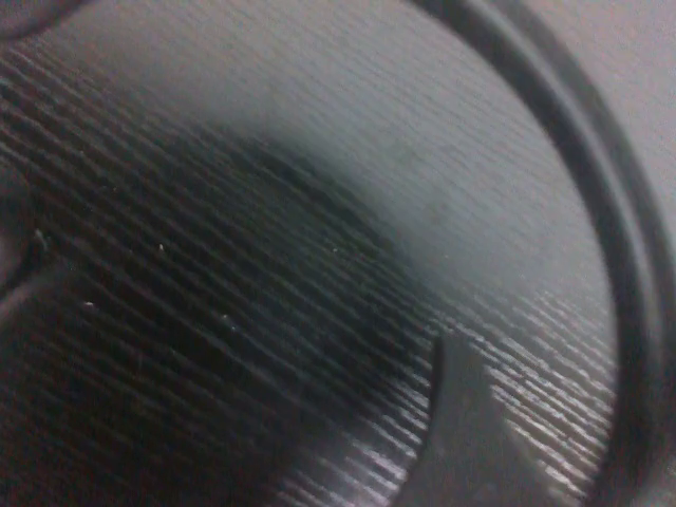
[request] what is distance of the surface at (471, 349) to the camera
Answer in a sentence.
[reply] The depth at the surface at (471, 349) is 105 millimetres.
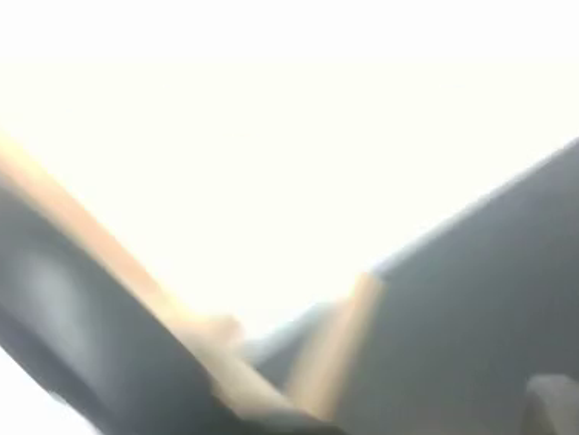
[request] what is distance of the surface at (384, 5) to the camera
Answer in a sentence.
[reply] The depth at the surface at (384, 5) is 659 millimetres.
